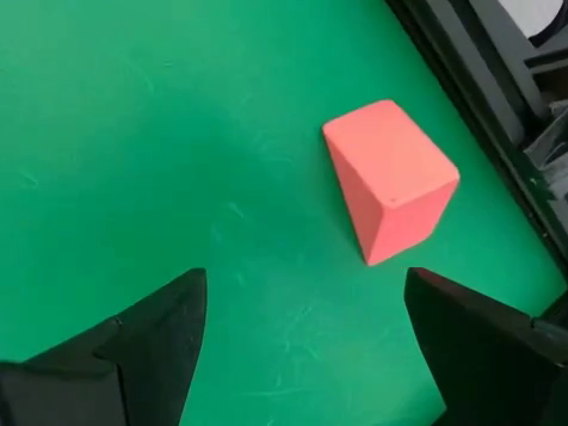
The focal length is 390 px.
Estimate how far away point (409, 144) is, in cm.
13.1
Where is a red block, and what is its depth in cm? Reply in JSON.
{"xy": [390, 179], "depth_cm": 12.7}
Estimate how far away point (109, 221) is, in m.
0.127
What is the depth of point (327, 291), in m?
0.149
